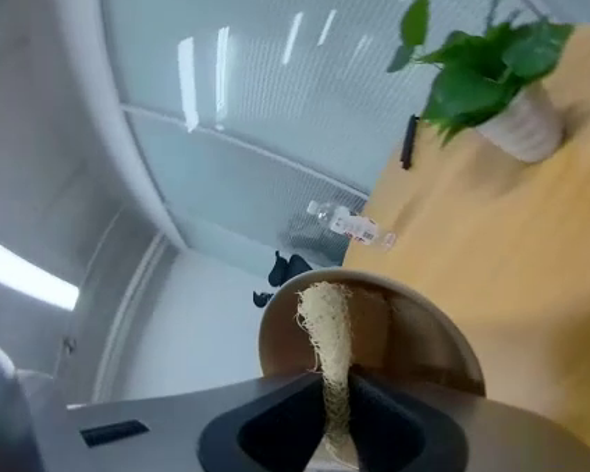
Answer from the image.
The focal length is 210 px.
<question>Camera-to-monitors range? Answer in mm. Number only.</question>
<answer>Can't see any monitors.</answer>
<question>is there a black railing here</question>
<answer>No.</answer>
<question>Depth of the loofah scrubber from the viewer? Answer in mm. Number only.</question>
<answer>90</answer>
